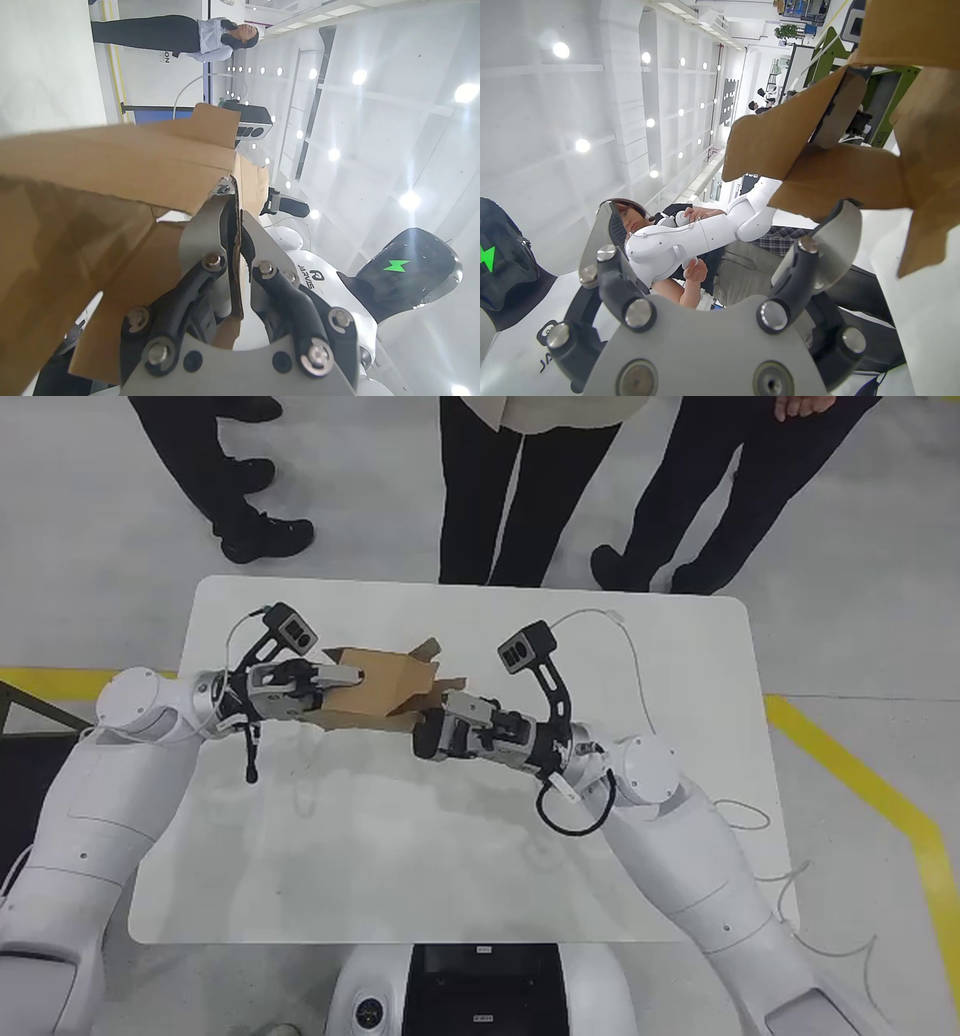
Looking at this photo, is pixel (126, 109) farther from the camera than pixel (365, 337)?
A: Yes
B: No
A
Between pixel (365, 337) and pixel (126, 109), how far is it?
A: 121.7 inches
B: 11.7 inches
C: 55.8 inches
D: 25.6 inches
A
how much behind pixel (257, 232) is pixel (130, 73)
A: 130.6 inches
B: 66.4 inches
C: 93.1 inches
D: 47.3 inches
C
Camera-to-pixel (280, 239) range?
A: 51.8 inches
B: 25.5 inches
B
